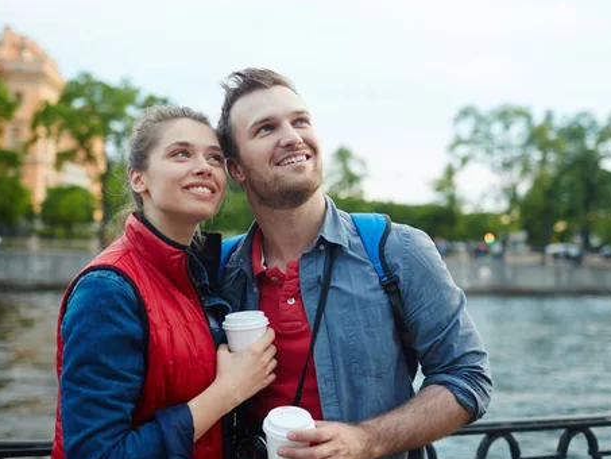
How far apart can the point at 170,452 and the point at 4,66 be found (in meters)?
70.0

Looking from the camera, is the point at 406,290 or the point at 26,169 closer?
the point at 406,290

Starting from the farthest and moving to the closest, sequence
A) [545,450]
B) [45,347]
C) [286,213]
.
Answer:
[45,347], [545,450], [286,213]

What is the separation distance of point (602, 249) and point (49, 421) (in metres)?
65.1

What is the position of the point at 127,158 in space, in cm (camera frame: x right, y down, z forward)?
(-74, -29, 257)

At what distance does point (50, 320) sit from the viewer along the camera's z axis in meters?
18.8

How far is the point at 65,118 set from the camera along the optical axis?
37.4 meters

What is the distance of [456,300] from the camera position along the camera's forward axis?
2.23m

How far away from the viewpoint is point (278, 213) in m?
2.51

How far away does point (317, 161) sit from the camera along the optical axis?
97.8 inches

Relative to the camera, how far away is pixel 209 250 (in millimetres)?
2597

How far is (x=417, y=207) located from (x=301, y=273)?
57.6 m

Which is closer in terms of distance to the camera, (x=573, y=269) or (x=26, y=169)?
(x=573, y=269)

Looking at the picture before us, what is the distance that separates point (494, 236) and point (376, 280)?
1856 inches

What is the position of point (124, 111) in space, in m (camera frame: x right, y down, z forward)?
(-11.36, -7.42, 38.99)

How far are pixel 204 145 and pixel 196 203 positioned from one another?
0.23 metres

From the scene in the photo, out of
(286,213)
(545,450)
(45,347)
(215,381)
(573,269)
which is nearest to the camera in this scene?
(215,381)

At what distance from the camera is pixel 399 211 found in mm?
57248

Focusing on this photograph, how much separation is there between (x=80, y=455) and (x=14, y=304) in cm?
2322

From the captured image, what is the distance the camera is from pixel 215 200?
2.38 m

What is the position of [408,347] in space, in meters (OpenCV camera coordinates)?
(0.38, 0.44, 2.31)

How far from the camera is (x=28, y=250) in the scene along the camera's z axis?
39.2m

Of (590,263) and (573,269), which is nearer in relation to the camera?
(573,269)
